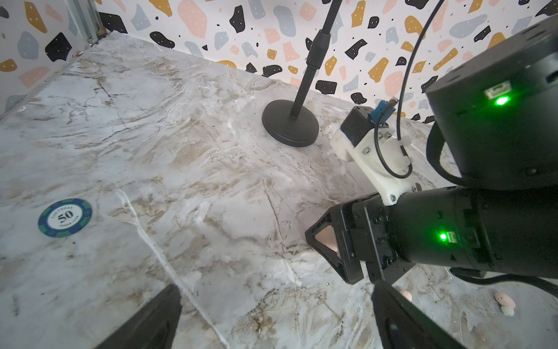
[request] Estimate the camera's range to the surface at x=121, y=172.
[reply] The estimated depth of the surface at x=121, y=172 from the camera is 24.5 cm.
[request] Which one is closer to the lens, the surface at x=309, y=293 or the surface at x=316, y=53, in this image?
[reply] In the comparison between the surface at x=309, y=293 and the surface at x=316, y=53, the closer to the camera is the surface at x=309, y=293.
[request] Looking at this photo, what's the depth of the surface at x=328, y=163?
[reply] The surface at x=328, y=163 appears at a camera distance of 35.6 cm.
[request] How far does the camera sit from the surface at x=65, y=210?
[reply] The distance from the camera to the surface at x=65, y=210 is 20.4 cm.
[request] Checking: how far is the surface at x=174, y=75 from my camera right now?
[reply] In this image, the depth of the surface at x=174, y=75 is roughly 37.9 cm.
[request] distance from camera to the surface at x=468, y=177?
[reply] The surface at x=468, y=177 sits 11.2 cm from the camera.
